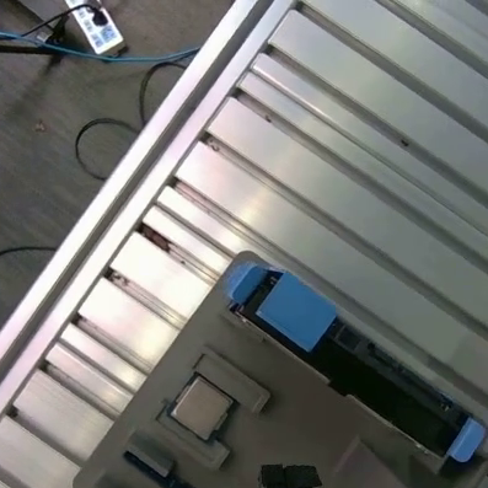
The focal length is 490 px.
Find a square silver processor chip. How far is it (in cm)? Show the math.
Pixel: (200, 408)
Edge pixels: (187, 428), (216, 387)
Apparent span = √((216 − 187)² + (428 − 387)²) = 50 px
True span ≈ 3.3 cm
Depth = focal length × true span / apparent span = 490 × 3.3 / 50 = 32.3 cm
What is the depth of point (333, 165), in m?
0.36
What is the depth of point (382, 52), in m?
0.36
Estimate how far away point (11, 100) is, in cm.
119.7
